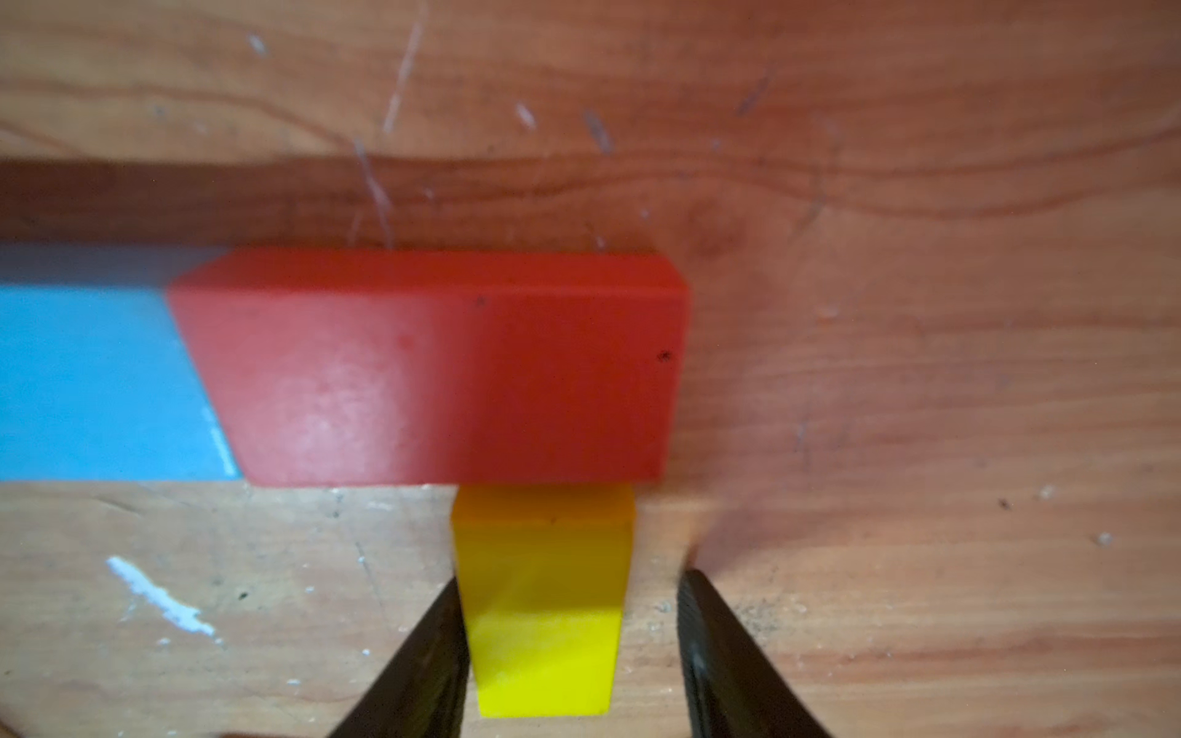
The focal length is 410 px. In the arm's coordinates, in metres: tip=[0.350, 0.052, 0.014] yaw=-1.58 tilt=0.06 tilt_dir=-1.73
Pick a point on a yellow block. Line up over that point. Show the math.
Yellow block: at (544, 613)
Spot straight below the gripper: (581, 596)
Error right in the picture: about -0.008 m
Error up in the picture: about 0.015 m, after correcting for the viewing angle (in raw pixels, the point is below the landing spot)
Picture right, in the arm's axes = (cos(yaw), sin(yaw)) = (cos(-1.58), sin(-1.58)) = (-0.009, -1.000)
Picture up, in the arm's axes = (-sin(yaw), cos(yaw)) = (1.000, -0.009)
Move = error right * picture right + error up * picture up = -0.008 * (-0.009, -1.000) + 0.015 * (1.000, -0.009) = (0.015, 0.008) m
Goal = tip + move = (0.350, 0.052) + (0.015, 0.008) = (0.365, 0.060) m
Distance to move = sqrt(0.015^2 + 0.008^2) = 0.017 m
Lined up already (within 0.02 m)? 0.017 < 0.02, so yes
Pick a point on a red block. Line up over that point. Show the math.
Red block: at (447, 370)
Spot straight below the gripper: (581, 596)
Error right in the picture: about -0.019 m
Error up in the picture: about 0.063 m
Picture right, in the arm's axes = (cos(yaw), sin(yaw)) = (cos(-1.58), sin(-1.58)) = (-0.009, -1.000)
Picture up, in the arm's axes = (-sin(yaw), cos(yaw)) = (1.000, -0.009)
Move = error right * picture right + error up * picture up = -0.019 * (-0.009, -1.000) + 0.063 * (1.000, -0.009) = (0.063, 0.018) m
Goal = tip + move = (0.350, 0.052) + (0.063, 0.018) = (0.413, 0.070) m
Distance to move = sqrt(0.063^2 + 0.018^2) = 0.066 m
Lined up already (within 0.02 m)? 0.066 >= 0.02, so no
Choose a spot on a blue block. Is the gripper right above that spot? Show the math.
Blue block: at (95, 384)
Spot straight below the gripper: (581, 596)
Error right in the picture: about -0.063 m
Error up in the picture: about 0.062 m
Picture right, in the arm's axes = (cos(yaw), sin(yaw)) = (cos(-1.58), sin(-1.58)) = (-0.009, -1.000)
Picture up, in the arm's axes = (-sin(yaw), cos(yaw)) = (1.000, -0.009)
Move = error right * picture right + error up * picture up = -0.063 * (-0.009, -1.000) + 0.062 * (1.000, -0.009) = (0.063, 0.062) m
Goal = tip + move = (0.350, 0.052) + (0.063, 0.062) = (0.413, 0.114) m
Distance to move = sqrt(0.063^2 + 0.062^2) = 0.088 m
Lined up (within 0.02 m)? 0.088 >= 0.02, so no
